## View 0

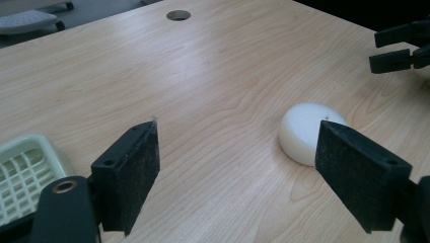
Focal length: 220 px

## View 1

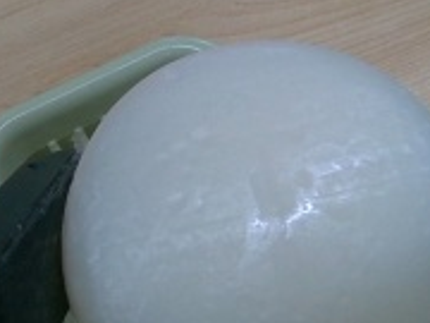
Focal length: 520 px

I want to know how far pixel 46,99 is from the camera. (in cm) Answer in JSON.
{"result_cm": 15}
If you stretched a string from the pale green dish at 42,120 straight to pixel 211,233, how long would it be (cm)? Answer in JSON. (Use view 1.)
{"result_cm": 10}
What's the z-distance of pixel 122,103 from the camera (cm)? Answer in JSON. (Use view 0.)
{"result_cm": 28}
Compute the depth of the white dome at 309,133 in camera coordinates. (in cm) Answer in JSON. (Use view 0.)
{"result_cm": 21}
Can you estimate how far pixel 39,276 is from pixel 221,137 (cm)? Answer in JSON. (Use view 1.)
{"result_cm": 3}
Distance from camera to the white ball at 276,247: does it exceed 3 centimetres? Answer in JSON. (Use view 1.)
{"result": true}
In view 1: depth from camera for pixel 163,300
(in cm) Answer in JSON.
{"result_cm": 7}
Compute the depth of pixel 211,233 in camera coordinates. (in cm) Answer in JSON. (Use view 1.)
{"result_cm": 7}
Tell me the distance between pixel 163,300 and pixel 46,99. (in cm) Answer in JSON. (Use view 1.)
{"result_cm": 10}
